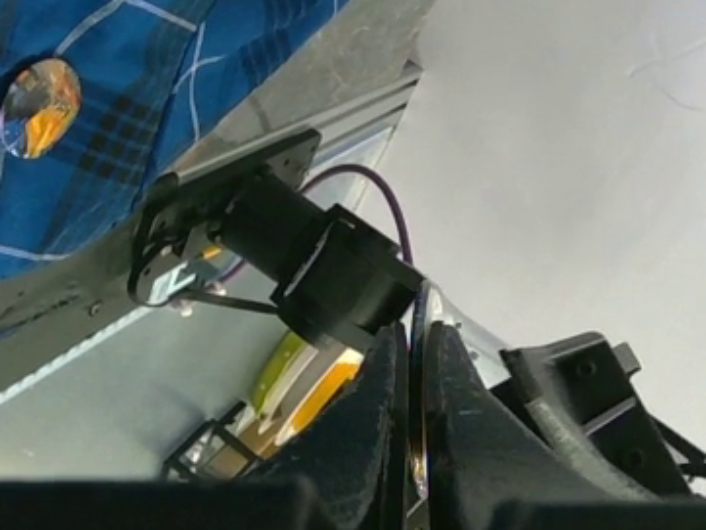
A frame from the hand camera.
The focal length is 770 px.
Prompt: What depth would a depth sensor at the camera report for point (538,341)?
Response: 83.2cm

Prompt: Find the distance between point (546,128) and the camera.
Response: 74.2cm

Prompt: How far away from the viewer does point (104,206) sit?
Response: 37.6cm

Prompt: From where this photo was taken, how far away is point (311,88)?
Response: 57.7cm

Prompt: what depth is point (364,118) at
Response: 72.5cm

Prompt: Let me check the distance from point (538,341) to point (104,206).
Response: 57.0cm

